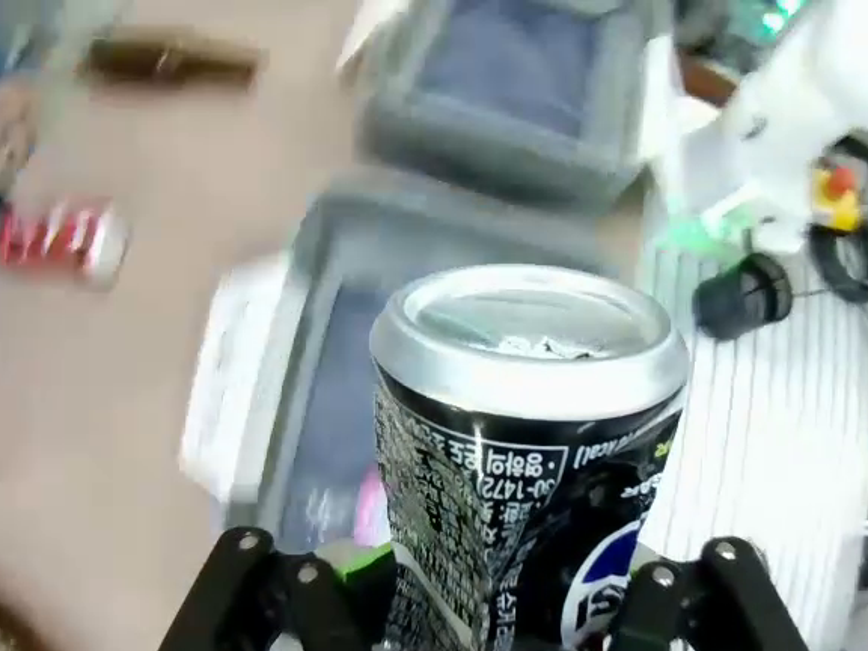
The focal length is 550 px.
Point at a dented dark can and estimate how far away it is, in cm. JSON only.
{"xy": [523, 452], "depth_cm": 8.1}
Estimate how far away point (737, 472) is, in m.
0.578
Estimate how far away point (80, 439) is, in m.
0.378
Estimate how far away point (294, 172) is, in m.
0.431
